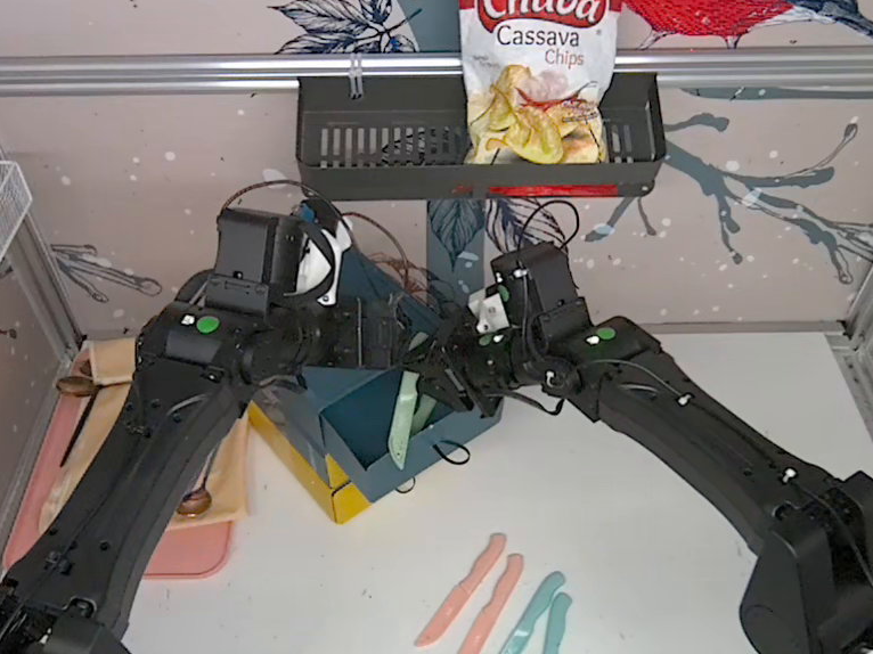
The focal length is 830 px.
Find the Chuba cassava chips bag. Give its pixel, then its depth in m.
(539, 10), 0.833 m
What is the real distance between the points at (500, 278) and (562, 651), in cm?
43.7
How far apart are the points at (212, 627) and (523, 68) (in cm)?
69.9
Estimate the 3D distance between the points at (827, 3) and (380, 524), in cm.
79.3
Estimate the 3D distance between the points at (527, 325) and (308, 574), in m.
0.437
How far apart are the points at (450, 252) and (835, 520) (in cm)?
72.3
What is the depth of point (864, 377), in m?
1.221
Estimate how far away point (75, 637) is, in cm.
44.3
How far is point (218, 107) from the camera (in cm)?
102.4
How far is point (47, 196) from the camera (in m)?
1.080
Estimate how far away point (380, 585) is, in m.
0.969
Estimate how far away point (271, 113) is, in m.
1.029
